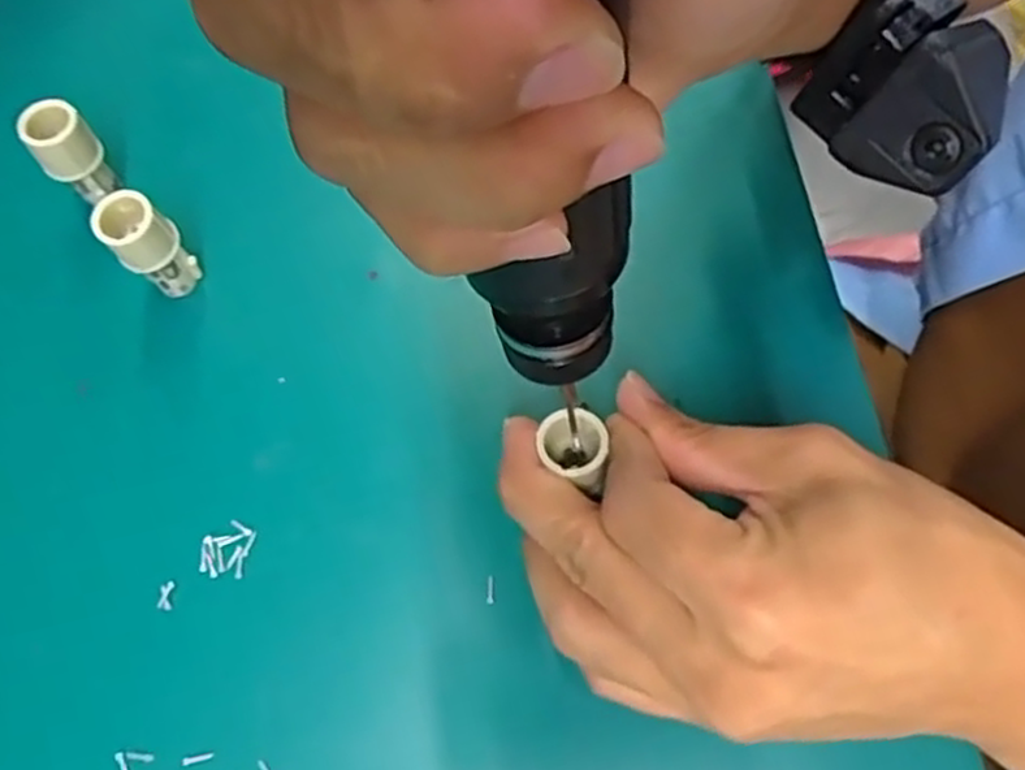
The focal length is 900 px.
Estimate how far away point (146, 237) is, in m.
0.284
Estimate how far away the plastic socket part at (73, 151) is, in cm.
30.8
